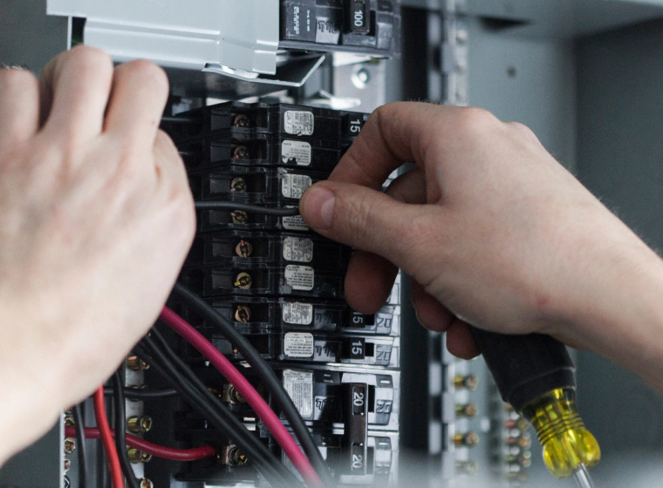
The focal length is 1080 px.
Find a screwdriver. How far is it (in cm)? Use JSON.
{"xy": [543, 396], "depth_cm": 45.4}
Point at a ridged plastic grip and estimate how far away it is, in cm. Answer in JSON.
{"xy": [525, 365], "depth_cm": 45.9}
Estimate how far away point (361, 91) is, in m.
0.591
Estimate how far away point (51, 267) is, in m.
0.353
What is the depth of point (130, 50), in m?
0.470
